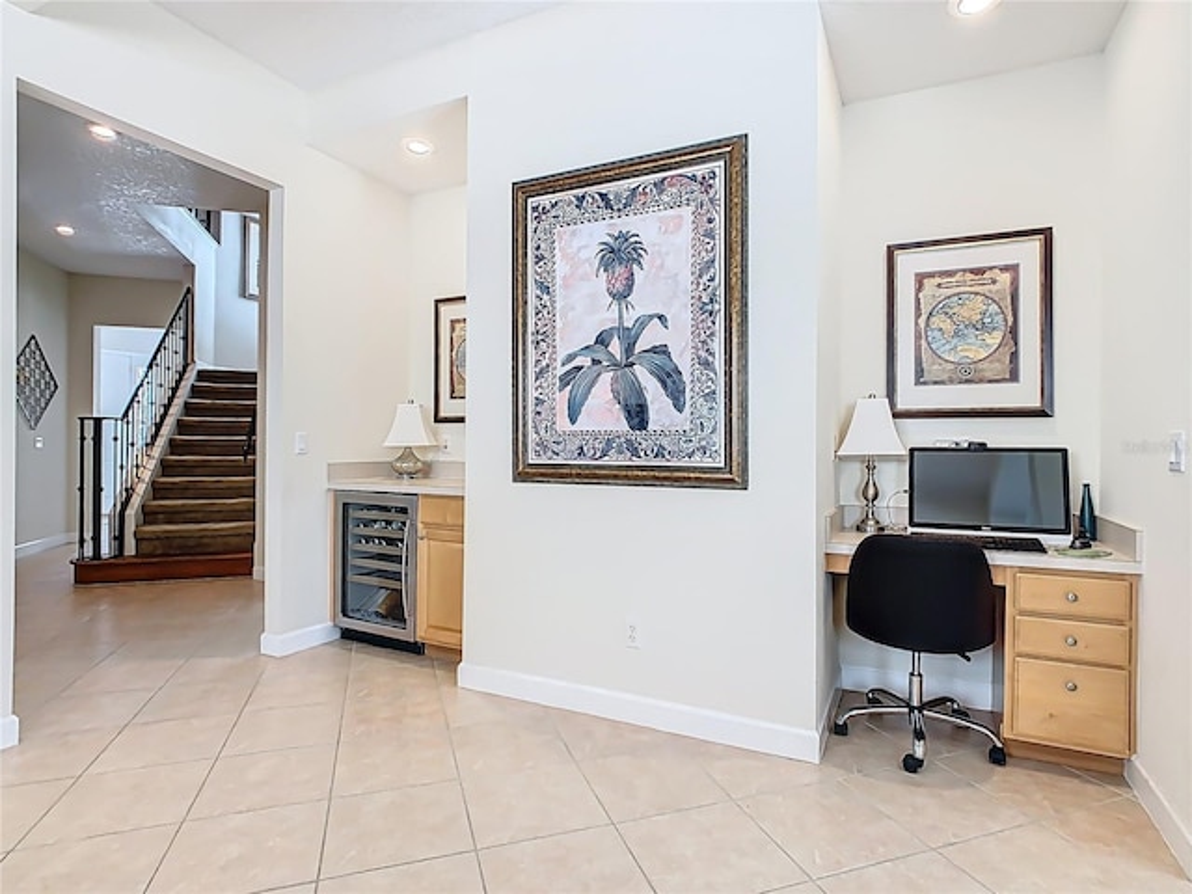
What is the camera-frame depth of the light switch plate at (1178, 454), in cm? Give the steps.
Opposite edges: (1178, 430), (1177, 473)
Actual size across the view ≈ 12.3 cm
Size in the image = √((1178 - 1177)² + (473 - 430)²) = 43 px
Focal length ≈ 670 px
Distance from the camera = focal length · actual size / size in the image = 670 · 12.3 / 43 = 191.7 cm
